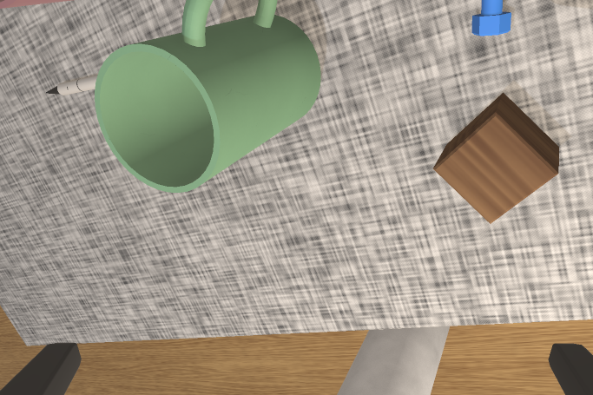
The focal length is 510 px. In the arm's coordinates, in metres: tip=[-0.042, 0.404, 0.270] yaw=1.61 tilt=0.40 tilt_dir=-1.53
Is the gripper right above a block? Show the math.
Block: pixel (498, 159)
Going straight down, the gripper lands at: (477, 81)
Offset right in the image ≈ 0.019 m
Offset up in the image ≈ -0.026 m
Image right, in the arm's axes = (cos(yaw), sin(yaw)) = (cos(1.61), sin(1.61)) = (-0.039, 0.999)
Image up, in the arm's axes = (-sin(yaw), cos(yaw)) = (-0.999, -0.039)
Move = offset right × image right + offset up × image up = 0.019 × (-0.039, 0.999) + (-0.026) × (-0.999, -0.039) = (0.025, 0.020) m
New position = tip + move = (-0.042, 0.404) + (0.025, 0.020) = (-0.017, 0.424) m
Length of the move = √(0.025² + 0.020²) = 0.032 m
Lined up (within 0.02 m)? 0.032 ≥ 0.02, so no
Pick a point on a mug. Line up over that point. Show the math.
Mug: pixel (232, 79)
Going straight down, the gripper lands at: (477, 81)
Offset right in the image ≈ -0.095 m
Offset up in the image ≈ 0.013 m
Image right, in the arm's axes = (cos(yaw), sin(yaw)) = (cos(1.61), sin(1.61)) = (-0.039, 0.999)
Image up, in the arm's axes = (-sin(yaw), cos(yaw)) = (-0.999, -0.039)
Move = offset right × image right + offset up × image up = -0.095 × (-0.039, 0.999) + 0.013 × (-0.999, -0.039) = (-0.009, -0.095) m
New position = tip + move = (-0.042, 0.404) + (-0.009, -0.095) = (-0.051, 0.309) m
Length of the move = √((-0.009)² + (-0.095)²) = 0.095 m
Lined up to begin with (within 0.02 m)? 0.095 ≥ 0.02, so no
